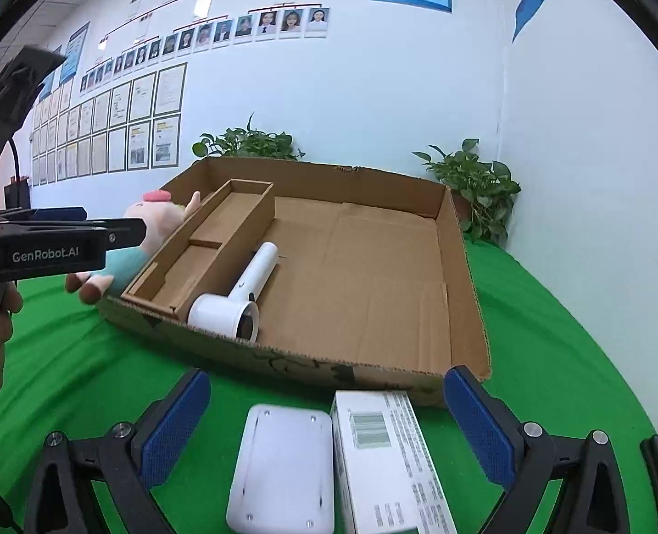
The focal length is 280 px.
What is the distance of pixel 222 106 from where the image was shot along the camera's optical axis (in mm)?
1235

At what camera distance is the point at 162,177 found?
1.456 meters

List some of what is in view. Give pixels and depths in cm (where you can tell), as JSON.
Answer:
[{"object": "white hair dryer", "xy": [243, 299], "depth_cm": 27.1}, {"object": "pink pig plush", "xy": [159, 216], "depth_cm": 29.2}, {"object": "cardboard insert", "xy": [215, 243]}, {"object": "big open cardboard box", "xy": [463, 289], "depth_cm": 28.2}, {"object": "white carton", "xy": [394, 472], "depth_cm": 13.6}]

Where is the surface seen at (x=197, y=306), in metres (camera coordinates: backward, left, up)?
(-0.240, 0.123, -0.035)

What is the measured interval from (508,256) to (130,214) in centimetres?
98.7

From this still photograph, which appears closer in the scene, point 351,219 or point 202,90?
point 351,219

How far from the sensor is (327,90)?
1120 mm

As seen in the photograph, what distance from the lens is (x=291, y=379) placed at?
236mm

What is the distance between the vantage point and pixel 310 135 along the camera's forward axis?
1214 millimetres

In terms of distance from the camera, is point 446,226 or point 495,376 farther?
point 446,226

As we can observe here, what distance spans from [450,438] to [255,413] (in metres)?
0.168

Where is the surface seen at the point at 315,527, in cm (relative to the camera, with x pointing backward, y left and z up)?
(-10.8, 0.7, -14.7)

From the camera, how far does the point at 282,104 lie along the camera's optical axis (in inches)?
46.59

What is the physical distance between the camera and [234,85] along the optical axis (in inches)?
46.67

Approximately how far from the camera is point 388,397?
0.199 meters

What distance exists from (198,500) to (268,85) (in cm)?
149.4

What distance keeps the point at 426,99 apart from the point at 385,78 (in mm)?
207

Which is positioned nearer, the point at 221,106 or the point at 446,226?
the point at 446,226
